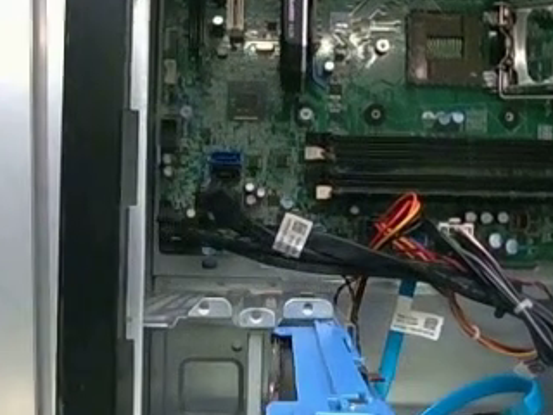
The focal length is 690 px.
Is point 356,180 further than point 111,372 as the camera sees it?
Yes

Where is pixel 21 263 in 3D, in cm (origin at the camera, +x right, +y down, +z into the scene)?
(-14.8, 3.3, 40.0)

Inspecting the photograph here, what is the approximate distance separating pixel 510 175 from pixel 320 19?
0.14m

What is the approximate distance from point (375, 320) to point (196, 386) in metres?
0.11

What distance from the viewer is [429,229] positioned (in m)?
0.34

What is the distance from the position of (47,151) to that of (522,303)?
0.27 metres

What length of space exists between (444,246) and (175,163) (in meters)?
0.15

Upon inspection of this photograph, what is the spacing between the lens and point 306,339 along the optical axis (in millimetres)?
194

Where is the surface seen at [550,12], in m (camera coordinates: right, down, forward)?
(0.154, -0.109, 0.386)

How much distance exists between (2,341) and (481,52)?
32.0 centimetres

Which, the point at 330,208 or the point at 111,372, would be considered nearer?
the point at 111,372

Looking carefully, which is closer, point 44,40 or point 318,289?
point 318,289

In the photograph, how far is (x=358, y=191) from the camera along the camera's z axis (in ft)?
1.20

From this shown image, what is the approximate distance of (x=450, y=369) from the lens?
0.40 meters

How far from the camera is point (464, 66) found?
384 millimetres

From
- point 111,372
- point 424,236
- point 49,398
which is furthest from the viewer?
point 49,398

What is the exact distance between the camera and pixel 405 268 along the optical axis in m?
0.32

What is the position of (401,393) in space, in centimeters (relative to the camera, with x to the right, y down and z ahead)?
(7.3, 10.8, 39.5)

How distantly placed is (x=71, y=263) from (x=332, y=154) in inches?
7.24

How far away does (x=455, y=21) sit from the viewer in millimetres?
385

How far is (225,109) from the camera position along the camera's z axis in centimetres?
38.4

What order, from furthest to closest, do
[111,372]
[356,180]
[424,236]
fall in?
1. [356,180]
2. [424,236]
3. [111,372]

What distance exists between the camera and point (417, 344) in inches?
15.61
